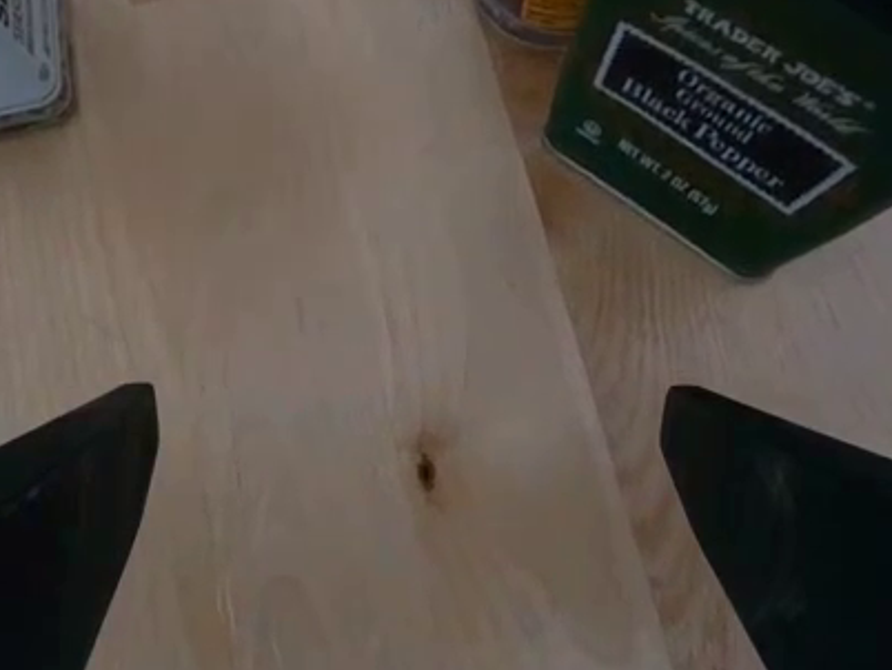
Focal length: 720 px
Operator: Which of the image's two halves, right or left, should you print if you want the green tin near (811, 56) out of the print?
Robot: Left
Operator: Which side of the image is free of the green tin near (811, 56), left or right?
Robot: Left
